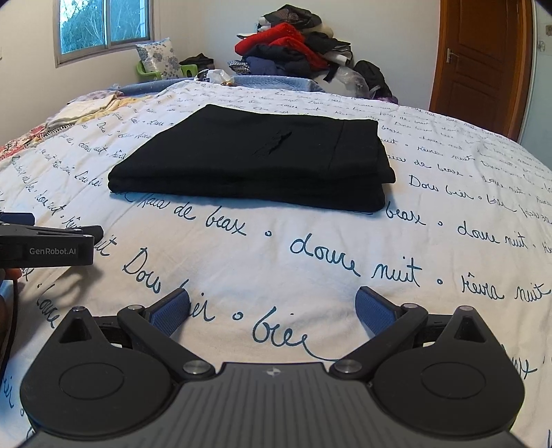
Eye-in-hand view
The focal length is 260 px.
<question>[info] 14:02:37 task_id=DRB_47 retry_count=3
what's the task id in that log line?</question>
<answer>DRB_47</answer>
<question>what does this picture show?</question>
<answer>a robot gripper is in front of a folded black piece of clothing on a bed with a white patterned sheet.</answer>
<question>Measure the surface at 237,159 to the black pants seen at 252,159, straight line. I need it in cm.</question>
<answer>1.3 cm</answer>
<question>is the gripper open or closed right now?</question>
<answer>it's open.</answer>
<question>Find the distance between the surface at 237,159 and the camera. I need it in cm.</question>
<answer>22.1 cm</answer>
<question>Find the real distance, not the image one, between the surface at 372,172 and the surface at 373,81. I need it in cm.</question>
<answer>204.6 cm</answer>
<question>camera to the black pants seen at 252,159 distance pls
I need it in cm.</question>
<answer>22.1 cm</answer>
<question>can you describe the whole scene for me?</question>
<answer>a folded black garment lies on a white sheet with dark squiggly patterns, with black gripper fingers in the foreground. behind it there's a heap of clothes with some red and black in it. a window is at the back left and a brown door is at the back right.</answer>
